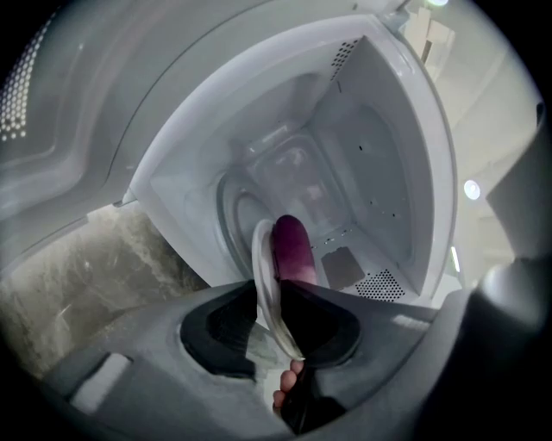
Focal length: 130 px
does the point at x=295, y=144 sit further than 0.5 m away from the lens
Answer: no
The point at x=322, y=209 is how far from the camera, in meters?
Answer: 0.335 m
Which one's nearer, the point at x=381, y=220 or the point at x=227, y=215?
Answer: the point at x=227, y=215
